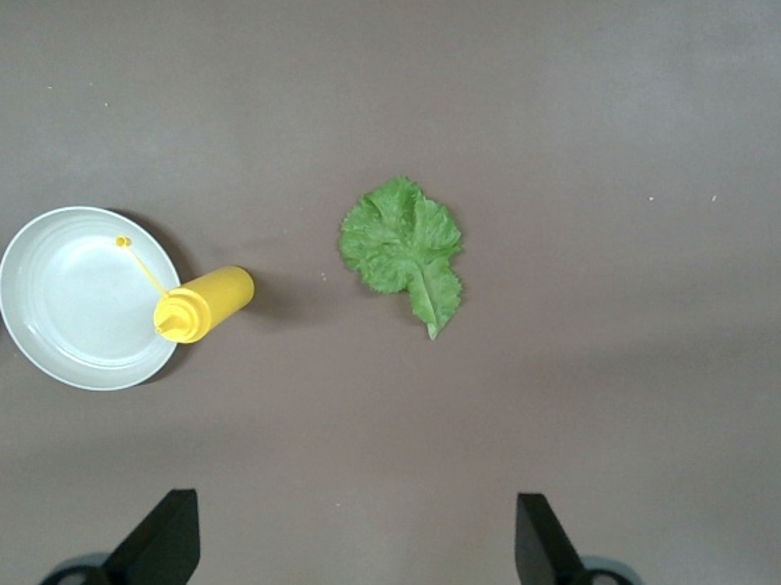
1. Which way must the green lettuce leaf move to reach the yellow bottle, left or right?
left
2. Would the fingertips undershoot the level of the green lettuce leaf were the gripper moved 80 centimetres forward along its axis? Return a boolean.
false
